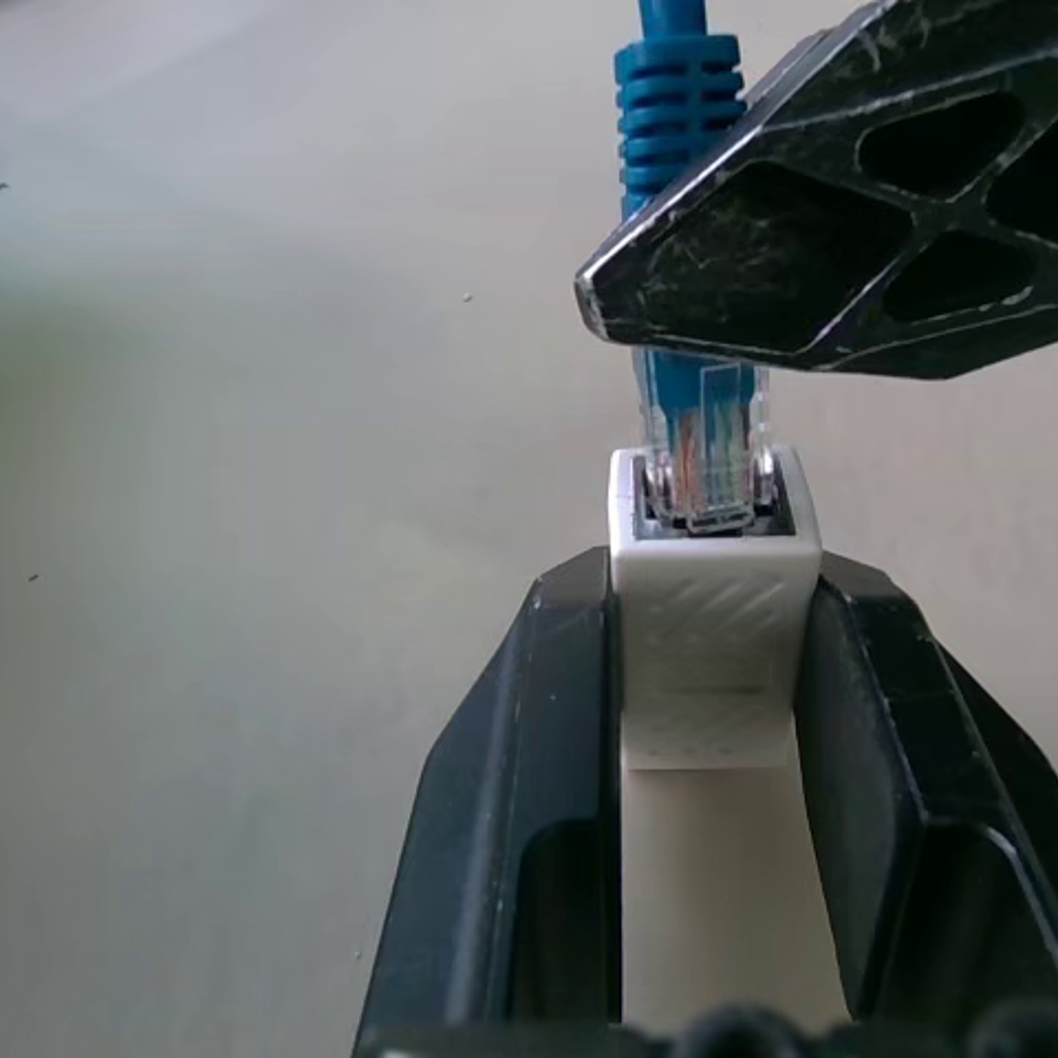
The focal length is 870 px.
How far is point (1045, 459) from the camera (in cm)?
14.4
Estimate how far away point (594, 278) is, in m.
0.067
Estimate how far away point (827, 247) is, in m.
0.064
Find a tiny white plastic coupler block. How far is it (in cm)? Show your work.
Pixel: (713, 607)
Edges: (620, 610), (807, 605)
Apparent size = sqrt((807 - 620)**2 + (610 - 605)**2) = 187 px
Physical size ~ 1.8 cm
Distance = focal length * physical size / apparent size = 870 * 1.8 / 187 = 8.4 cm
